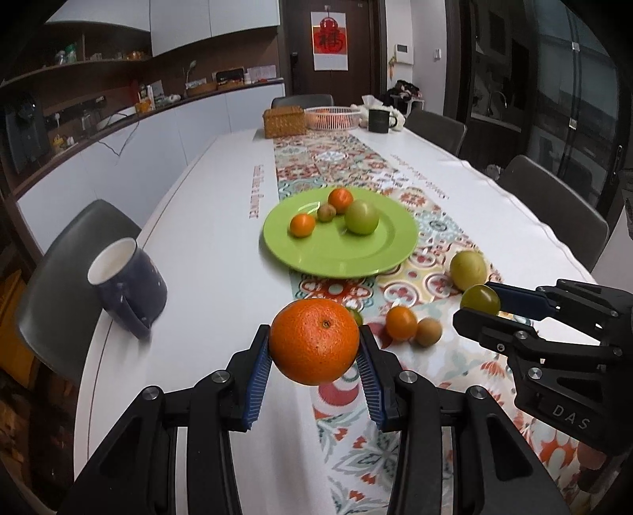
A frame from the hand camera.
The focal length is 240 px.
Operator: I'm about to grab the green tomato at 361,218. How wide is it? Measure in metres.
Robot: 0.05 metres
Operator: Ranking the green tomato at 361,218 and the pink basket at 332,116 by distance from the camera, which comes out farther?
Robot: the pink basket
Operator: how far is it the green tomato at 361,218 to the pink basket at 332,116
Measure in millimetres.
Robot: 711 millimetres
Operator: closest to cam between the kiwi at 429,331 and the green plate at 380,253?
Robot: the kiwi
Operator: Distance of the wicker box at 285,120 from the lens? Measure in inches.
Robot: 30 inches
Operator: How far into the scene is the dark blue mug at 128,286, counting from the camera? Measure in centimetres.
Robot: 20 centimetres
